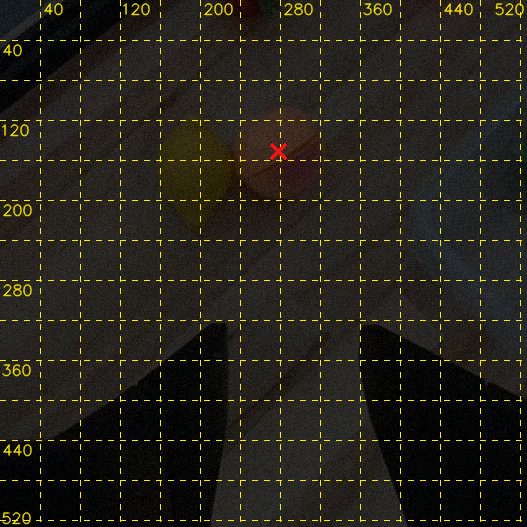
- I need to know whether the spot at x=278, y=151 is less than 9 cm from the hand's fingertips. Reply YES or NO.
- NO
